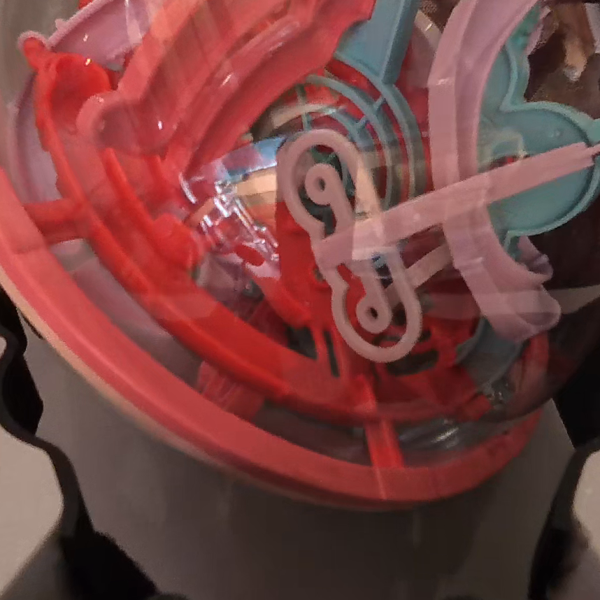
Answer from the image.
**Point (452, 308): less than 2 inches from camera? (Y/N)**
N

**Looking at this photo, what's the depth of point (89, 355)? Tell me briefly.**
Point (89, 355) lies at roughly 3 inches from the camera.

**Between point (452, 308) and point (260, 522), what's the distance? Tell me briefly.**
Point (452, 308) and point (260, 522) are 5 inches apart.

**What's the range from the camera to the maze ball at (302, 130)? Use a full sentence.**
As far as I can tell, the maze ball at (302, 130) is 4 inches from the camera.

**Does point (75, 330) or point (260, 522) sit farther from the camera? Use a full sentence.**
Given point (75, 330) and point (260, 522), the farther one from the lens is point (260, 522).

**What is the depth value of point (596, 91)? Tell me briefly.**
From the lens, point (596, 91) is about 4 inches away.

